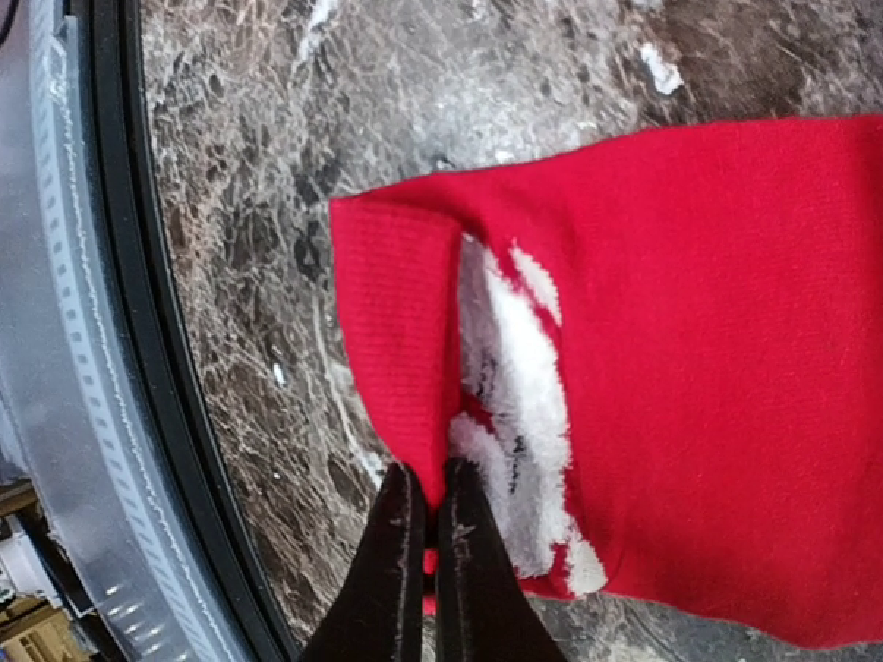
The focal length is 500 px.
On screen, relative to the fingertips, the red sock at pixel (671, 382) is higher.
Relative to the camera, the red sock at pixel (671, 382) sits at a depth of 6 cm.
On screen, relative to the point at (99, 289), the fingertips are lower.
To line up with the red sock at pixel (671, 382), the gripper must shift right.
